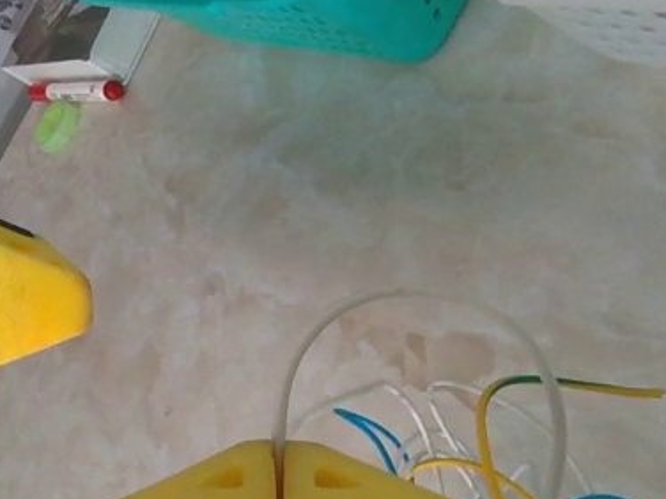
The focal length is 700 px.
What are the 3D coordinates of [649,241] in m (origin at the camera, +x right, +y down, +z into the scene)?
(0.106, -0.003, 0.245)

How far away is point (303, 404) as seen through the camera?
0.998ft

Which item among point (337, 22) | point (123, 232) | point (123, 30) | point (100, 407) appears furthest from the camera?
point (123, 30)

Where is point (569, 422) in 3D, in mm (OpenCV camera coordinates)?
(77, 56, 237)

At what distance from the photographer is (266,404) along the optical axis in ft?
1.037

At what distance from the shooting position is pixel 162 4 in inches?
11.84

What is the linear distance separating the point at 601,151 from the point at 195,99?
27.4 cm

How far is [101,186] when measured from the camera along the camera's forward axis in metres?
0.485

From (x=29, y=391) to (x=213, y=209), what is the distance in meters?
0.176

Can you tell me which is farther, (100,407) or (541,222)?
(100,407)

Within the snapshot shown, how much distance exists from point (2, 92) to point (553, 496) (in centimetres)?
64.1

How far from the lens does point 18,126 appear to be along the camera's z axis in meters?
0.624

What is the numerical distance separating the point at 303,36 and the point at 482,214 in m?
0.136

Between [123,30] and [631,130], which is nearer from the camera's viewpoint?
[631,130]

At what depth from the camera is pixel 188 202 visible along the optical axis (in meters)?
0.414

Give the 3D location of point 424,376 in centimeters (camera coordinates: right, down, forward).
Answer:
(3.5, 4.9, 27.5)

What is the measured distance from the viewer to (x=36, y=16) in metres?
0.598

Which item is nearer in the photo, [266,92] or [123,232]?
[266,92]

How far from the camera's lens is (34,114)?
614 mm

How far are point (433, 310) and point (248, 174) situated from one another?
152 mm

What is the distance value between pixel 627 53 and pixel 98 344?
1.047 feet

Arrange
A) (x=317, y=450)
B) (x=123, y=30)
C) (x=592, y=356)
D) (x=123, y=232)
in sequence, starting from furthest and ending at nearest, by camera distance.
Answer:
(x=123, y=30)
(x=123, y=232)
(x=592, y=356)
(x=317, y=450)

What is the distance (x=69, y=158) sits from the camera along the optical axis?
21.04 inches
